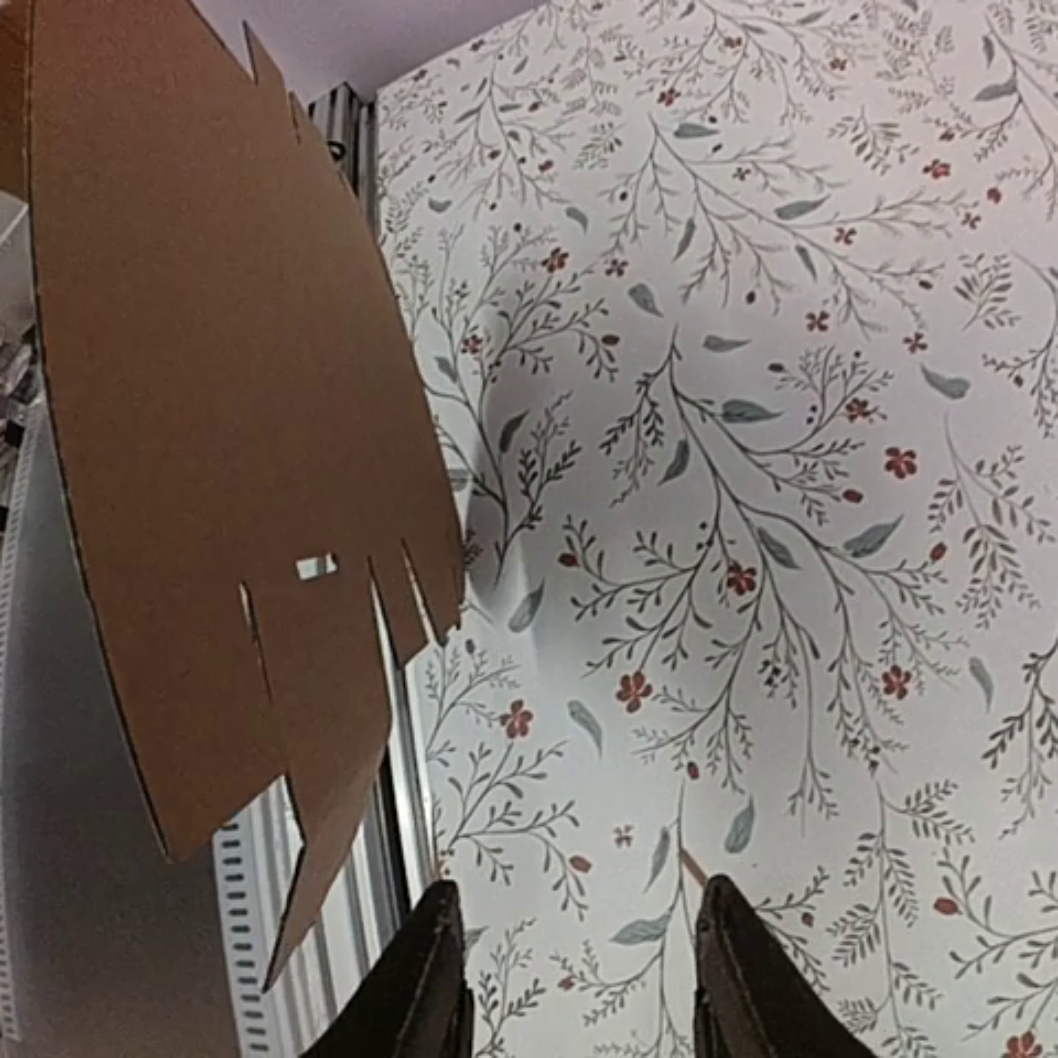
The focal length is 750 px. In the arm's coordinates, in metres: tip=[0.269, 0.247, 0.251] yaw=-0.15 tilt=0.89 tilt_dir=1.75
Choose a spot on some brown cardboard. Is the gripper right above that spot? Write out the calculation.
Brown cardboard: pixel (241, 413)
Where the gripper would land: (786, 839)
Offset right in the picture ≈ -0.078 m
Offset up in the picture ≈ 0.097 m
Picture right, in the arm's axes = (cos(yaw), sin(yaw)) = (cos(-0.15), sin(-0.15)) = (0.989, -0.149)
Picture up, in the arm's axes = (-sin(yaw), cos(yaw)) = (0.149, 0.989)
Move = offset right · picture right + offset up · picture up = -0.078 · (0.989, -0.149) + 0.097 · (0.149, 0.989) = (-0.063, 0.108) m
New position = tip + move = (0.269, 0.247) + (-0.063, 0.108) = (0.206, 0.355) m
Distance to move = √((-0.063)² + 0.108²) = 0.125 m
Lined up (within 0.02 m)? 0.125 ≥ 0.02, so no
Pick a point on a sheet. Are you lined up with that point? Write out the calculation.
Sheet: pixel (843, 325)
Where the gripper would land: (786, 839)
Offset right in the picture ≈ 0.062 m
Offset up in the picture ≈ 0.251 m
Picture right, in the arm's axes = (cos(yaw), sin(yaw)) = (cos(-0.15), sin(-0.15)) = (0.989, -0.149)
Picture up, in the arm's axes = (-sin(yaw), cos(yaw)) = (0.149, 0.989)
Move = offset right · picture right + offset up · picture up = 0.062 · (0.989, -0.149) + 0.251 · (0.149, 0.989) = (0.099, 0.239) m
New position = tip + move = (0.269, 0.247) + (0.099, 0.239) = (0.368, 0.486) m
Distance to move = √(0.099² + 0.239²) = 0.259 m
Lined up (within 0.02 m)? 0.259 ≥ 0.02, so no
